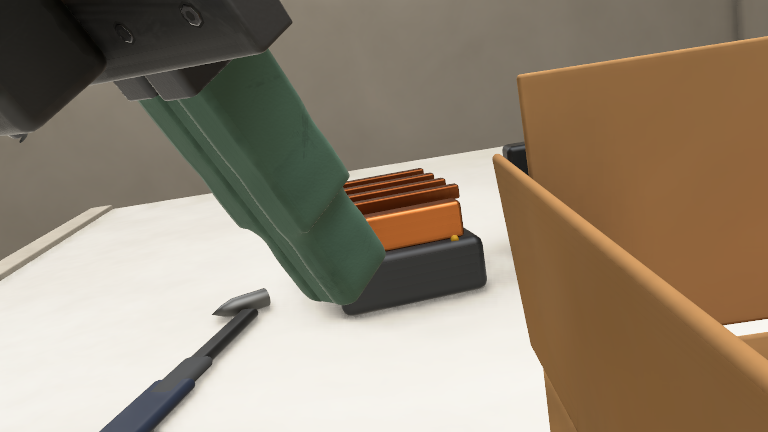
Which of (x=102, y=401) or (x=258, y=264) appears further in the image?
(x=258, y=264)

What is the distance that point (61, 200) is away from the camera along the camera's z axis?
243.9 cm

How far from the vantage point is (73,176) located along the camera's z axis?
2.426 m

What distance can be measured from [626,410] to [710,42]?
8.725 ft

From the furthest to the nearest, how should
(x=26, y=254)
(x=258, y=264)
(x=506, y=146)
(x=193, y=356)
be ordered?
(x=26, y=254) > (x=258, y=264) > (x=506, y=146) > (x=193, y=356)

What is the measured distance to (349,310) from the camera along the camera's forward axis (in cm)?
56.4

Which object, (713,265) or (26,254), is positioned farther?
(26,254)

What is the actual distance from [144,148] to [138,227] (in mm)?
1402

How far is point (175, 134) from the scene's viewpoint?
174 mm

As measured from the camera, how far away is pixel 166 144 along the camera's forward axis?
2.424 metres

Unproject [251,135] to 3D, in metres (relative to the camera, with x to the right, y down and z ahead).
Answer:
(-0.030, -0.018, 0.164)

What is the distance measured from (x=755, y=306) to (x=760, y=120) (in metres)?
0.058

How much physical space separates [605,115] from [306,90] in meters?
2.254

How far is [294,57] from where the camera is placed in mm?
2395

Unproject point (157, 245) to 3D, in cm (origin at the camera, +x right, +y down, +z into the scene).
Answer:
(-29.6, 3.9, 95.4)

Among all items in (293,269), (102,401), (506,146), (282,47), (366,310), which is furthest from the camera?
(282,47)

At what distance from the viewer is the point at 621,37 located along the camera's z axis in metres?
2.450

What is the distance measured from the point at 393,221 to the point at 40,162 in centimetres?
217.7

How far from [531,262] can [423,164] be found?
1.114 metres

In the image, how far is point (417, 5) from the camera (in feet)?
7.831

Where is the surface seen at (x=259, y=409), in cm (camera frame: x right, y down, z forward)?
(-7.4, 11.5, 43.5)

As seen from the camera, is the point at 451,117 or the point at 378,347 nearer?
the point at 378,347

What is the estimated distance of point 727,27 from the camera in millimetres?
2467
